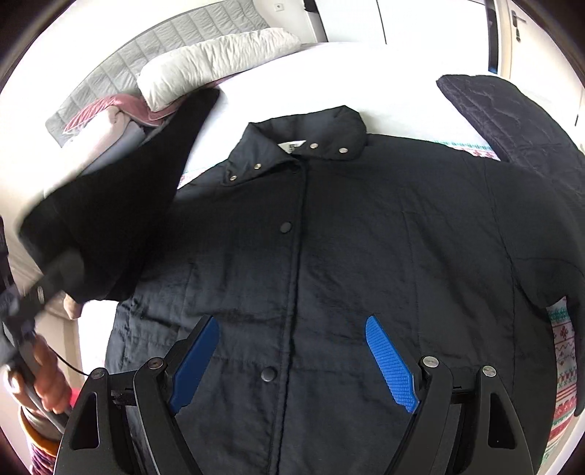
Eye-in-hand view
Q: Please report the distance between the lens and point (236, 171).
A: 0.339 metres
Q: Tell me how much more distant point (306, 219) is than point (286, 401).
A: 0.077 metres
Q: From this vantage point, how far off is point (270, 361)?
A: 0.193 metres
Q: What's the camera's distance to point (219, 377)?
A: 0.199 metres
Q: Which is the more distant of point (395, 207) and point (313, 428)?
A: point (395, 207)
